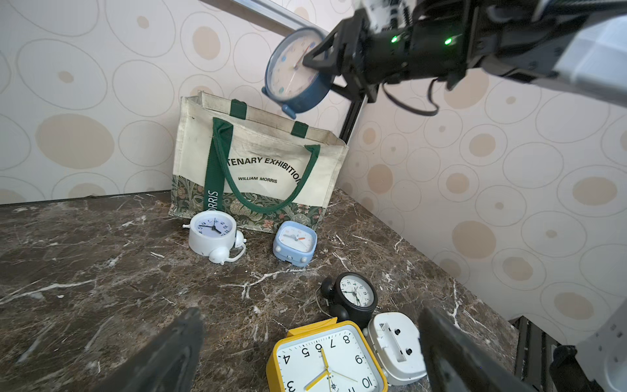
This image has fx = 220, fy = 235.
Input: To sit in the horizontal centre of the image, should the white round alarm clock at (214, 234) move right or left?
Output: Right
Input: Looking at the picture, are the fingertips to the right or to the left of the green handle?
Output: Right
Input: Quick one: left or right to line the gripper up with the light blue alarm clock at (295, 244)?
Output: Left
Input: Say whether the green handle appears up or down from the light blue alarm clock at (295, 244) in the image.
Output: Up
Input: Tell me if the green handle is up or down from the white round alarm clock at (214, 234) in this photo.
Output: Up
